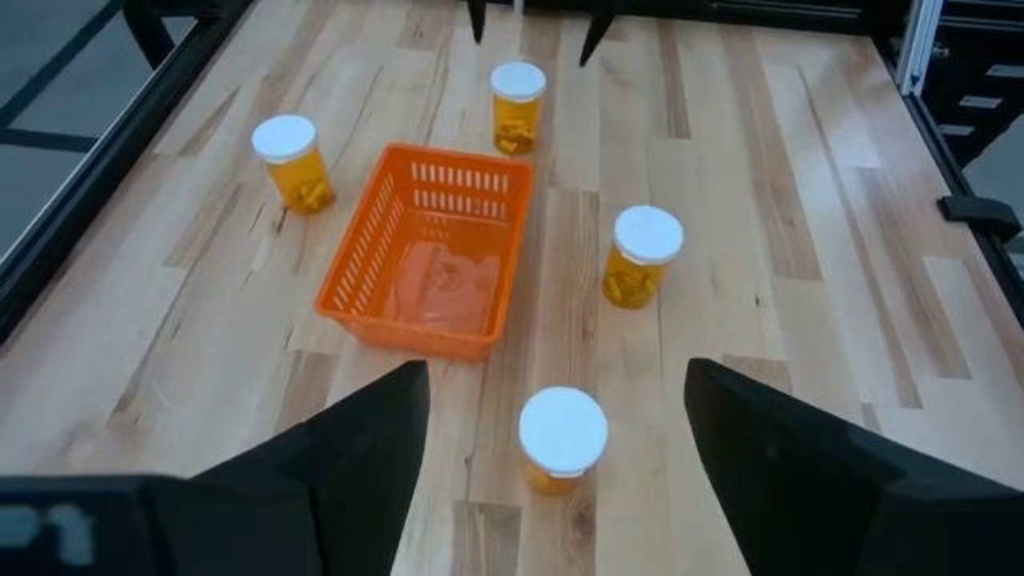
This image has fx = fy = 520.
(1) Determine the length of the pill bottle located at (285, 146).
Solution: It's 3.0 inches long.
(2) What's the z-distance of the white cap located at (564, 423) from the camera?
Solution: Around 10.4 inches.
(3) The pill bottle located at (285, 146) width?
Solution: I'd put it at 1.5 inches.
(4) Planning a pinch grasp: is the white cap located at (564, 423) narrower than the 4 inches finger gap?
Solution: yes
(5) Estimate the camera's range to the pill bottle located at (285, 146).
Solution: Maybe 14.6 inches.
